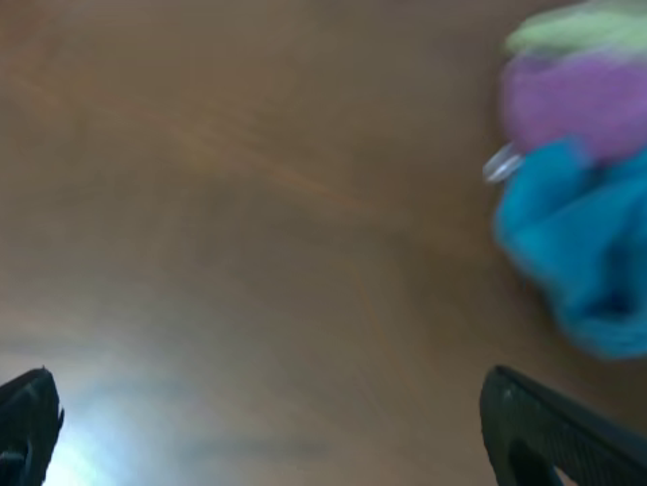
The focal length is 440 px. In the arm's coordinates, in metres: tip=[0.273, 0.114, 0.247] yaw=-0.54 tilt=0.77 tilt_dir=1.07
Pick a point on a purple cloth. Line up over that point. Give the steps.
Purple cloth: at (592, 96)
Going straight down, the gripper lands at: (276, 398)
Offset right in the image ≈ 0.254 m
Offset up in the image ≈ 0.227 m
Image right, in the arm's axes = (cos(yaw), sin(yaw)) = (cos(-0.54), sin(-0.54)) = (0.858, -0.514)
Image up, in the arm's axes = (-sin(yaw), cos(yaw)) = (0.514, 0.858)
Move = offset right × image right + offset up × image up = 0.254 × (0.858, -0.514) + 0.227 × (0.514, 0.858) = (0.335, 0.064) m
New position = tip + move = (0.273, 0.114) + (0.335, 0.064) = (0.608, 0.178) m
Distance to move = √(0.335² + 0.064²) = 0.341 m
Lined up before the move (within 0.02 m)? 0.341 ≥ 0.02, so no
